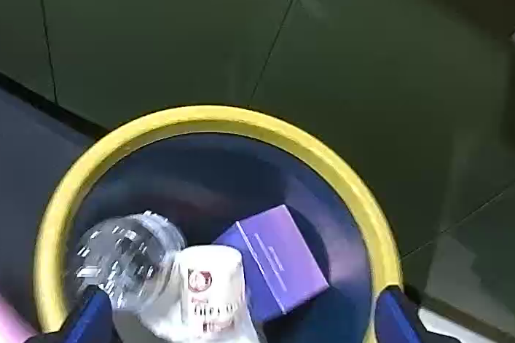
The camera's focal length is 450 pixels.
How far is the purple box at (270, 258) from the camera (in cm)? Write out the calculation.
Real size ≈ 7.7 cm
Edges: (250, 217), (294, 306)
Apparent size = √((294 − 250)² + (306 − 217)²) = 99 px
Depth = focal length × real size / apparent size = 450 × 7.7 / 99 = 35.0 cm
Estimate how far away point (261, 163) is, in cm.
34.1
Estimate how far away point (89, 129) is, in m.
1.000
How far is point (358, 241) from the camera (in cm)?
31.7
